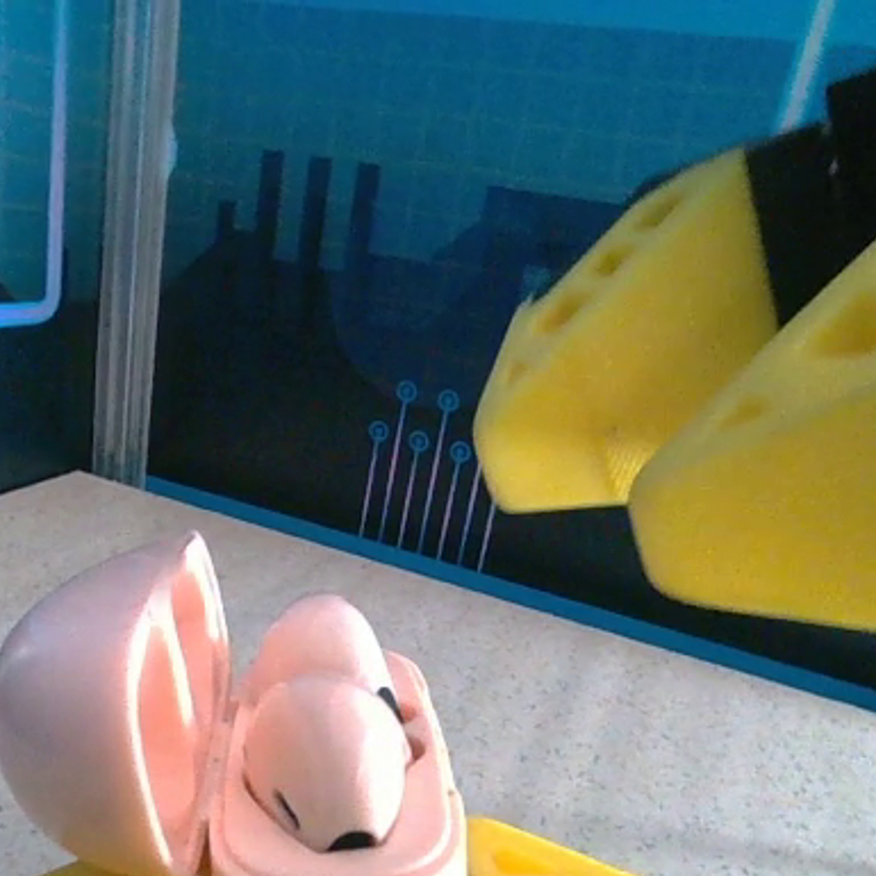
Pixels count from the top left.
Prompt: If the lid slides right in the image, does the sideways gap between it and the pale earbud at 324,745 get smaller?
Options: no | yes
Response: yes

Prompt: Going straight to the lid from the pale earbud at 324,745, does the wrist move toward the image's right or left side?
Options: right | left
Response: left

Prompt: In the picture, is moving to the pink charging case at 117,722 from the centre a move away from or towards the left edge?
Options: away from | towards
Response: towards

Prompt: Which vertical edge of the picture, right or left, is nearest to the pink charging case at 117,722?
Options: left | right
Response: left

